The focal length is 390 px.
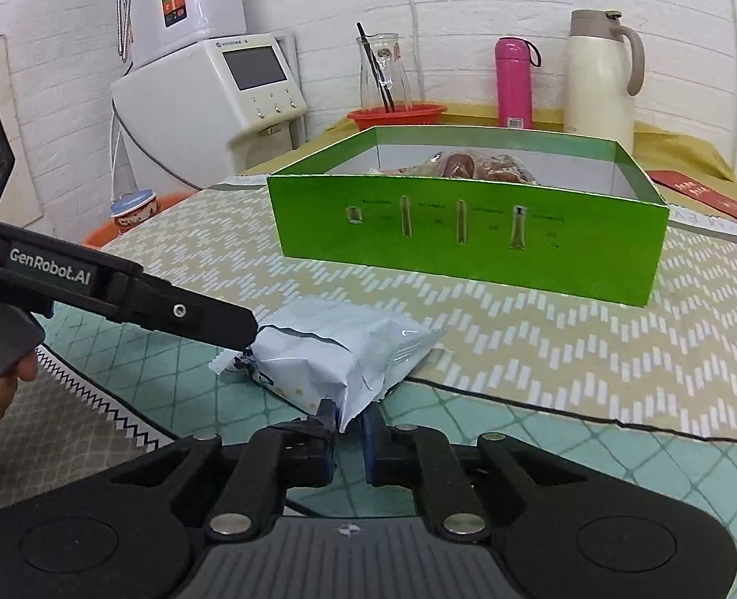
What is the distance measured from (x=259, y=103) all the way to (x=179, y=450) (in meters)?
0.787

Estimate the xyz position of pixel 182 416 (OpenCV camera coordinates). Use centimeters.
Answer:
(-9.4, 5.9, 18.0)

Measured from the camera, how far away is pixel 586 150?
34.5 centimetres

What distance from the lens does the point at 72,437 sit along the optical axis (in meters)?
0.165

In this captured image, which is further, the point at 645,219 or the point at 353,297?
the point at 353,297

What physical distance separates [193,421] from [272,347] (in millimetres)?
59

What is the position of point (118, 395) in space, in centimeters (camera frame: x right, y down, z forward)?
(-14.6, 5.6, 19.6)

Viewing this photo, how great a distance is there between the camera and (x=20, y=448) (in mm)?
155

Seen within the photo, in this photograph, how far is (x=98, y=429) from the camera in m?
0.171

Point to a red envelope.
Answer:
(712, 199)

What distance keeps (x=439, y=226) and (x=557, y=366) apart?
4.43 inches

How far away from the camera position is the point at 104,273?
103 millimetres

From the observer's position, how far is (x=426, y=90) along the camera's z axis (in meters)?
0.727

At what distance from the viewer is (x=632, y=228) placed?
18.9 centimetres

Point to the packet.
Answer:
(344, 348)

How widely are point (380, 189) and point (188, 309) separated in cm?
15.8

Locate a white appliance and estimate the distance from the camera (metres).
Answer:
(221, 108), 0.675 metres

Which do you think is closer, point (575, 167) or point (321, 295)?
point (321, 295)

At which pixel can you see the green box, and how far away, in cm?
(467, 241), 24.3 cm

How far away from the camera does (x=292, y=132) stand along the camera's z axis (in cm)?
89.2

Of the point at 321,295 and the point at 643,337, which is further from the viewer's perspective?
the point at 321,295
